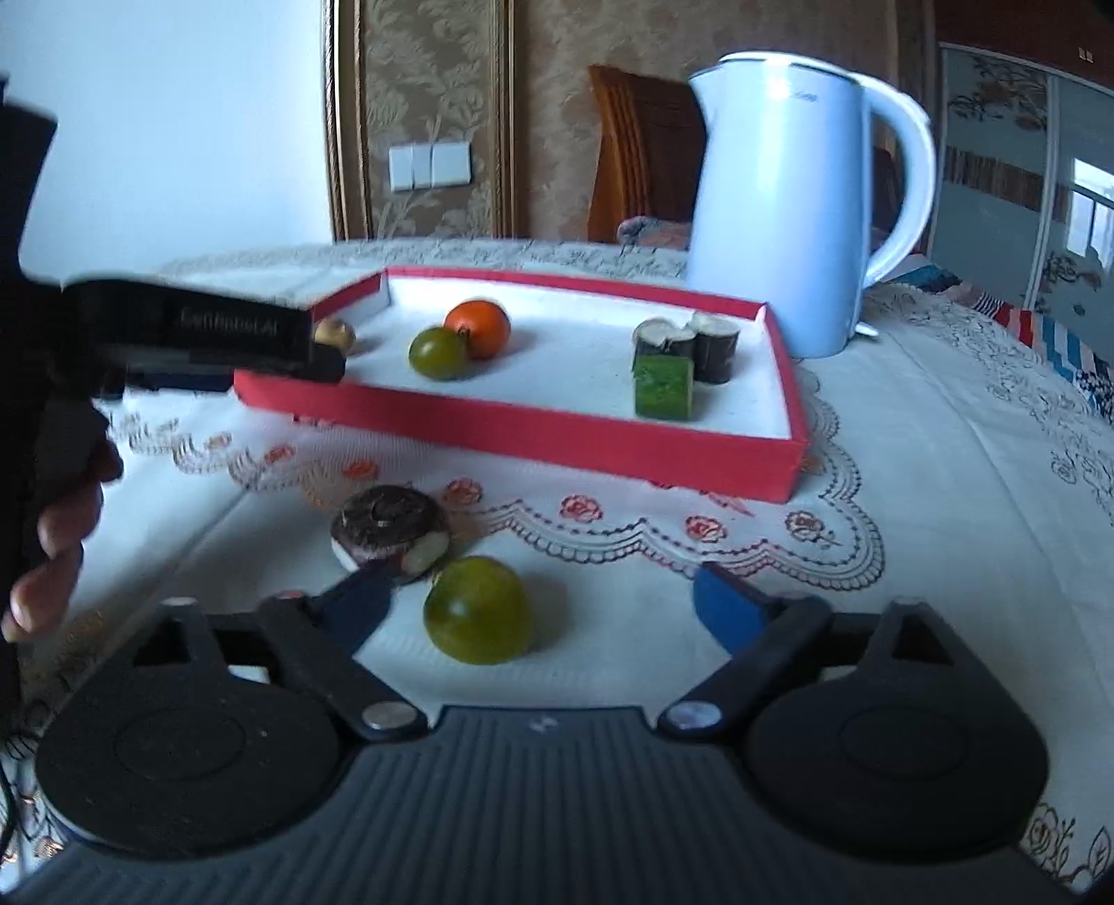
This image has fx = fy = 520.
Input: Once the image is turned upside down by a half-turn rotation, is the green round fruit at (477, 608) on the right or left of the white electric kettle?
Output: right
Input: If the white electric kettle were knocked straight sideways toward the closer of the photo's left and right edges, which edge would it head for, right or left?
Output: right
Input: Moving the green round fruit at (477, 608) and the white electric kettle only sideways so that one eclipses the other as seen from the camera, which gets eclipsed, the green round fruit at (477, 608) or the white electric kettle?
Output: the white electric kettle
